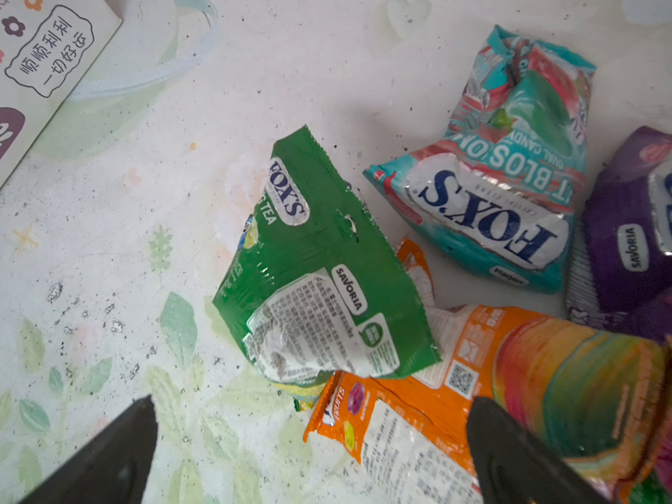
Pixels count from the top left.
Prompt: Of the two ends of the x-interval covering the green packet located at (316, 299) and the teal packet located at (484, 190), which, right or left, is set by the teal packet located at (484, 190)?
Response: right

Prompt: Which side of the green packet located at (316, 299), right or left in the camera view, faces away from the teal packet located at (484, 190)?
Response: left

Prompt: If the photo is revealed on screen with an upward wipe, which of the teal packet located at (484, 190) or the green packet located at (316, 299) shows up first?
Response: the green packet

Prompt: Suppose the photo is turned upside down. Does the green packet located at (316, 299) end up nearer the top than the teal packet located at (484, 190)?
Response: yes

